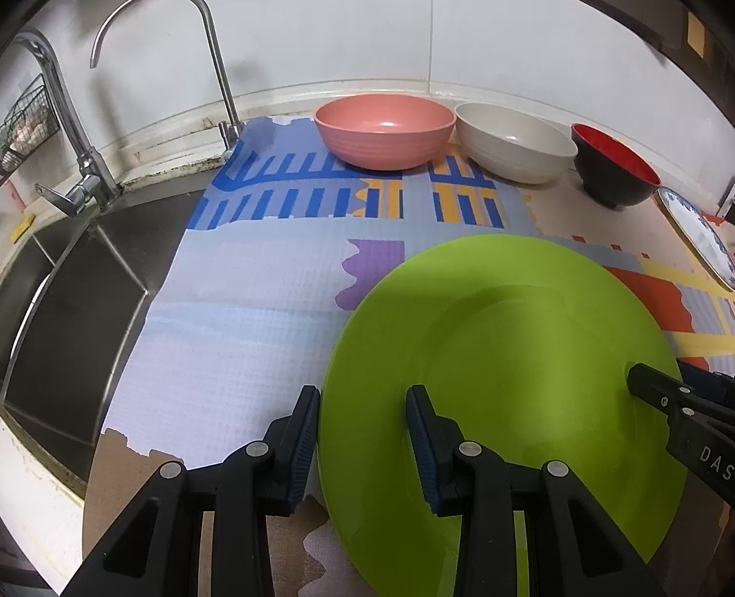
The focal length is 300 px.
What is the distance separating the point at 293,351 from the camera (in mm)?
152

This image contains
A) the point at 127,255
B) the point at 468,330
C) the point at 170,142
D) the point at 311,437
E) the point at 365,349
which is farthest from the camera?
the point at 170,142

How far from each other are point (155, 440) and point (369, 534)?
4.93 inches

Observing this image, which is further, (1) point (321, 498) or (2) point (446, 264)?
(2) point (446, 264)

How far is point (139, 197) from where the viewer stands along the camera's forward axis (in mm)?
311

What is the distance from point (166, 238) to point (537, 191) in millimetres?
364

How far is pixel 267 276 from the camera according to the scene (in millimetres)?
185

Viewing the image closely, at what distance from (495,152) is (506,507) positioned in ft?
0.810

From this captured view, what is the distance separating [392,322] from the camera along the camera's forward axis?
140mm

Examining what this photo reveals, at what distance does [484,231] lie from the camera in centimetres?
20.6

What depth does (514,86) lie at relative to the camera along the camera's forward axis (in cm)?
27.6

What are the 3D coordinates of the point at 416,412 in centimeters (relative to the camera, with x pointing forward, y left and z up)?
(10.0, -1.8, -4.1)

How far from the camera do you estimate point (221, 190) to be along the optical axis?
0.256 m

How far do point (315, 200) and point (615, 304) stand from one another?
23.5cm

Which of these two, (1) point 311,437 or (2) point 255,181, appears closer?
(1) point 311,437

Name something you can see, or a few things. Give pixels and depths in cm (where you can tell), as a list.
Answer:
- steel sink [61,279]
- large green plate [511,357]: 14.5 cm
- pink bowl [385,130]
- cream bowl [514,142]

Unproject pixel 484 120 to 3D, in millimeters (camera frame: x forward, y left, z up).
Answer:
(267, -127, 197)

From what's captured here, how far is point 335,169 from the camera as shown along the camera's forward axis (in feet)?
0.852
